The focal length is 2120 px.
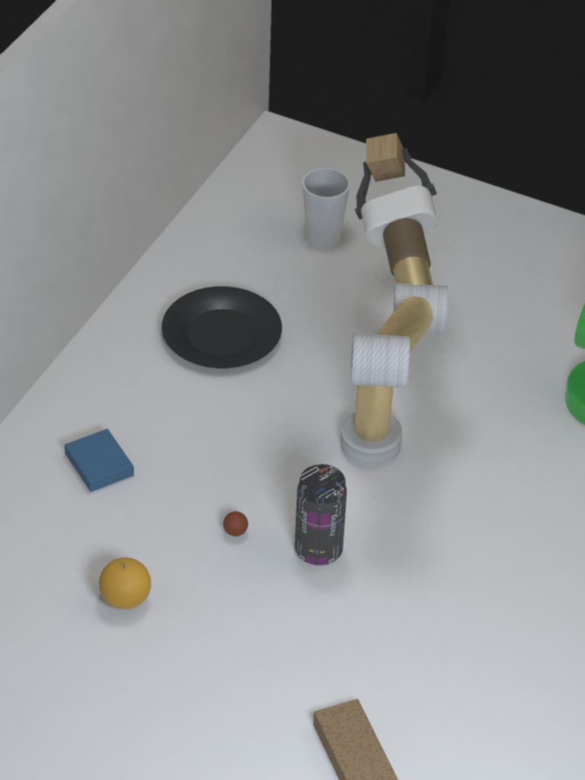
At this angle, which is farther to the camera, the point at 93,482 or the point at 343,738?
the point at 93,482

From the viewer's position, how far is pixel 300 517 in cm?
272.1

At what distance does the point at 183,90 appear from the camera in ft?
10.26

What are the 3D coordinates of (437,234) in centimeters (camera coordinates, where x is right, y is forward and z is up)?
(22.3, 325.3, 23.8)

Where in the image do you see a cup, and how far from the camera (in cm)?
[324, 206], 314.5 cm

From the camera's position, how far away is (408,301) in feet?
9.14

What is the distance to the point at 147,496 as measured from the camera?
9.357 feet

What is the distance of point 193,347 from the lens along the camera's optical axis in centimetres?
305.1

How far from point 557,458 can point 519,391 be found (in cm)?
13.8

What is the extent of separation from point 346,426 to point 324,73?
2.34 metres

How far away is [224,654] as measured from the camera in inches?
104.92

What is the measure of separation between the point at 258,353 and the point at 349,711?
0.65 metres

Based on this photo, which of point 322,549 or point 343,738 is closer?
point 343,738

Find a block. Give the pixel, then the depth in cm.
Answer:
(385, 158), 296.3 cm

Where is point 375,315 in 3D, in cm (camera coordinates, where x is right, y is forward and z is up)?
(12.3, 311.9, 10.9)

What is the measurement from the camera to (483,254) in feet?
10.58

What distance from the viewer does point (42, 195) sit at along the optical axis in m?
2.82

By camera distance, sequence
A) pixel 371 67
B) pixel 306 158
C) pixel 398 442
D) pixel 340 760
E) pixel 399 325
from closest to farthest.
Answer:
1. pixel 340 760
2. pixel 399 325
3. pixel 398 442
4. pixel 306 158
5. pixel 371 67

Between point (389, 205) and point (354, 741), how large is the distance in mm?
771
